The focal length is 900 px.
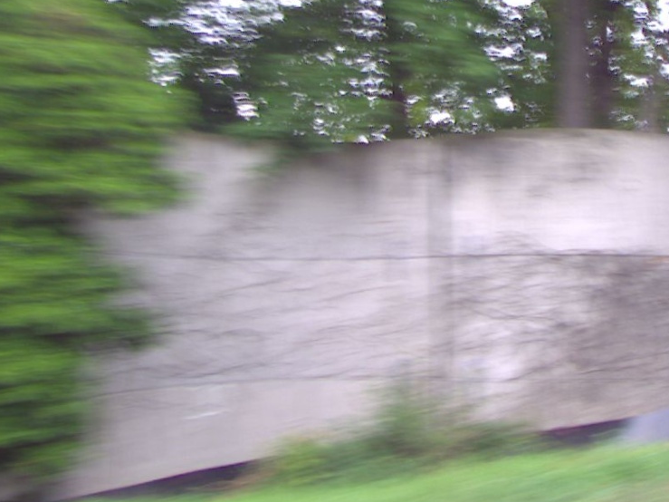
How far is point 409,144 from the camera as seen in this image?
38.6ft

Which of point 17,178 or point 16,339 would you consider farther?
point 17,178

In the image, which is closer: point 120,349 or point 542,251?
point 120,349

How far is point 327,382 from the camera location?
1177 cm

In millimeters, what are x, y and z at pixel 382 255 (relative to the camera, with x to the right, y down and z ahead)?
(641, 69, 11779)

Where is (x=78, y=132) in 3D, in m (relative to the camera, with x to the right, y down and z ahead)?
(-2.52, -1.12, 9.29)

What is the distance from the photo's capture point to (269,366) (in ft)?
38.2

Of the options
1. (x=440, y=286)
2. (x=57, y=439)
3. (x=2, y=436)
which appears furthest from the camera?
(x=440, y=286)

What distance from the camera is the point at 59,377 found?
7786 millimetres

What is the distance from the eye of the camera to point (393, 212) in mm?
11790

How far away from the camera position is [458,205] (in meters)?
11.3

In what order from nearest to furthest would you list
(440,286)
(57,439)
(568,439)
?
1. (57,439)
2. (568,439)
3. (440,286)

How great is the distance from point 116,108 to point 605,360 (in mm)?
6391

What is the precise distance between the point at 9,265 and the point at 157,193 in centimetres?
140

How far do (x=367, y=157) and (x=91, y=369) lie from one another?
16.6ft

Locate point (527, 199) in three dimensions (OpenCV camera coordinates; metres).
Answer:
(2.40, -0.61, 10.96)

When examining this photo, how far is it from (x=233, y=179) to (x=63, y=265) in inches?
163

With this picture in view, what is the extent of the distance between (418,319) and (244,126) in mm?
3266

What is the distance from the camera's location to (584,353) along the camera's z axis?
10.8 meters

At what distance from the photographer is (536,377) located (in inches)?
427

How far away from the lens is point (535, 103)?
15386 mm

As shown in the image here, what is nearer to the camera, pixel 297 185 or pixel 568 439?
pixel 568 439

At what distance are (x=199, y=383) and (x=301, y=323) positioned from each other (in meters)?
1.52
